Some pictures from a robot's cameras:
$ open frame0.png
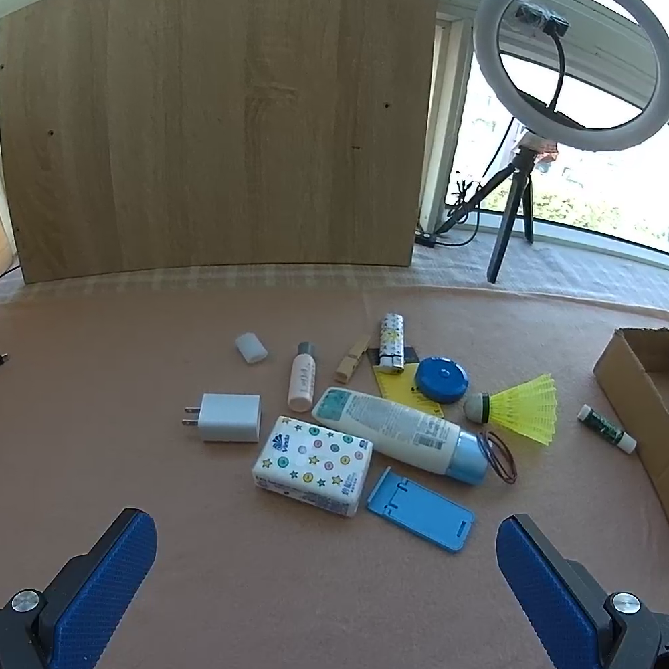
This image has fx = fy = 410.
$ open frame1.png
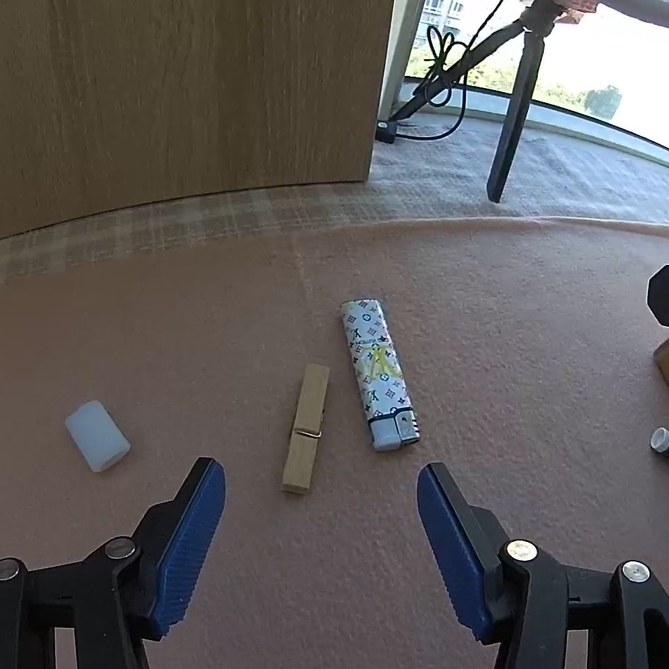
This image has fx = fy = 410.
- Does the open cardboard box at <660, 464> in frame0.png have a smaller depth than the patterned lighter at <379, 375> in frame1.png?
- No.
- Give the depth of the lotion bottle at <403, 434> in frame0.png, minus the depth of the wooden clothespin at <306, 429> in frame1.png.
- 0.126 m.
